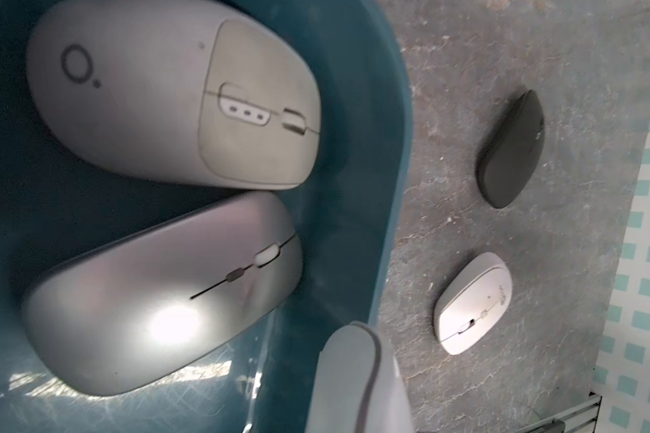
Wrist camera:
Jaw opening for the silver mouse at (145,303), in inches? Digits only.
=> 2
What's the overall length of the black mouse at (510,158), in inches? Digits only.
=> 4
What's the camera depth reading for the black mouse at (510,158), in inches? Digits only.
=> 12
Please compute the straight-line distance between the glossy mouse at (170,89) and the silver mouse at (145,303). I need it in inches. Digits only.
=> 3
